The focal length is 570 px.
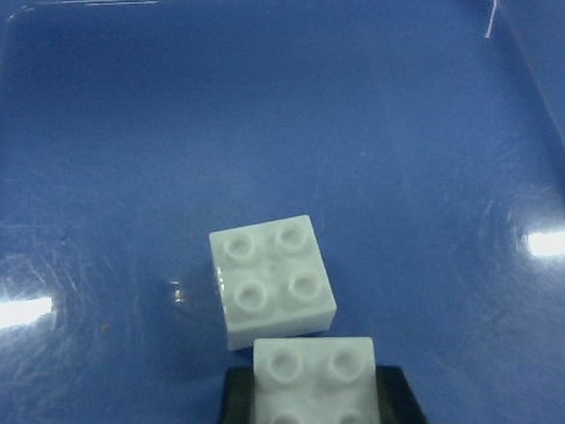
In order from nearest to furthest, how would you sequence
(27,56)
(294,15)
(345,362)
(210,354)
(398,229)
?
(345,362), (210,354), (398,229), (27,56), (294,15)

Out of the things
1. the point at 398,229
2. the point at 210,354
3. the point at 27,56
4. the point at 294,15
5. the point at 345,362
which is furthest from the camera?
the point at 294,15

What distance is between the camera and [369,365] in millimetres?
153

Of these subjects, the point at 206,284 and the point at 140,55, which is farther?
the point at 140,55

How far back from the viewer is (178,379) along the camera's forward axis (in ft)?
0.573

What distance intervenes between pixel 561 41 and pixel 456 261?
0.341ft

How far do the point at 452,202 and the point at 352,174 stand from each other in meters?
0.038

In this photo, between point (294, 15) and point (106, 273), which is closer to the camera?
point (106, 273)

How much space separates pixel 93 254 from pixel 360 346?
95 mm

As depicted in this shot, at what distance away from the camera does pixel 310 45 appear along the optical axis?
0.245 m

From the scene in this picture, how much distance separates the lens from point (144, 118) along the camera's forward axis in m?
0.221

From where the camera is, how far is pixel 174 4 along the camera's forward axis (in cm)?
25.2

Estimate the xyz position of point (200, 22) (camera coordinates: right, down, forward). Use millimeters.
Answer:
(-36, -83, 248)

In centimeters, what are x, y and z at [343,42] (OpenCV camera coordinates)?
(2.7, -7.4, 24.7)

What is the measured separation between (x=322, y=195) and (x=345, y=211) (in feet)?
0.033

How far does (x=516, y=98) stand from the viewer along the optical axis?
0.237 metres

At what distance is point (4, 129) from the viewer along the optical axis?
214 millimetres

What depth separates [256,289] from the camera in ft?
0.554

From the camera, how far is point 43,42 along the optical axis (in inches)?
9.29

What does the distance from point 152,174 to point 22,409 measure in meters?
0.088

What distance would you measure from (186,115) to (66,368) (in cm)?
10.2

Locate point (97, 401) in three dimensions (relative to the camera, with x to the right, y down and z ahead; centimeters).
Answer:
(-5.5, 5.6, 17.0)

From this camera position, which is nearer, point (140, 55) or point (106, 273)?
point (106, 273)
